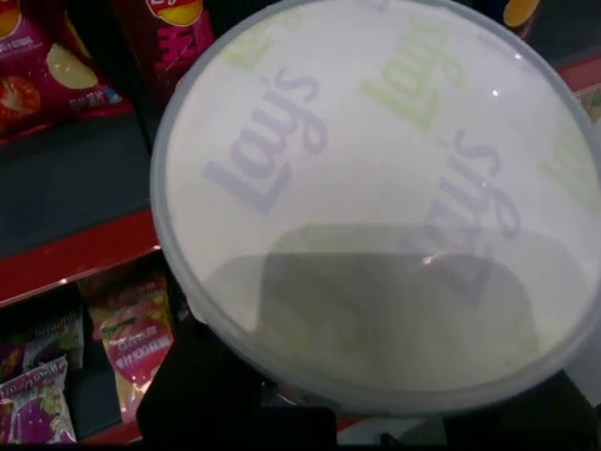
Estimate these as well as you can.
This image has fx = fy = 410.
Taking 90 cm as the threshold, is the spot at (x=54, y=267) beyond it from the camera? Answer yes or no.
No
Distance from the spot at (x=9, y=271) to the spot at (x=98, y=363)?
43 cm
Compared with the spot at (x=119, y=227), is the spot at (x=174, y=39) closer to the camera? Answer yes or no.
Yes
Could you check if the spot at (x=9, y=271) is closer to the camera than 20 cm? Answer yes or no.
No
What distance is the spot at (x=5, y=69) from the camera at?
42 cm
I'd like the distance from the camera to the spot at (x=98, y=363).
71 cm
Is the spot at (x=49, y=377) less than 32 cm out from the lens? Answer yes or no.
No
